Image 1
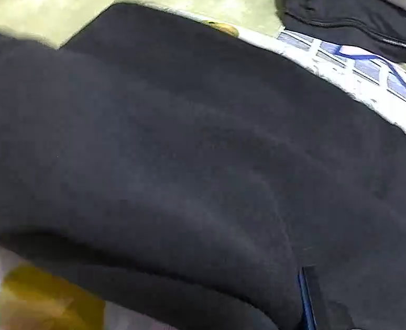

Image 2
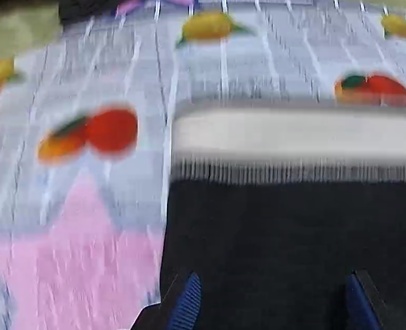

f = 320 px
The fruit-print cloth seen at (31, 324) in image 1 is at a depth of 12.0 cm.
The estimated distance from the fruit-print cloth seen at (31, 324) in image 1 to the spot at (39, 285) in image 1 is 1.9 cm.
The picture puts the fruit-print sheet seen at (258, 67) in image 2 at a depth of 29.5 cm.
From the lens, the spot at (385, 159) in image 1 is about 20.2 cm away.
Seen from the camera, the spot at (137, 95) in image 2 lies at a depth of 27.7 cm.
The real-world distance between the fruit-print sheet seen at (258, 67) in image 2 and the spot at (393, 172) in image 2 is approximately 17.9 cm.
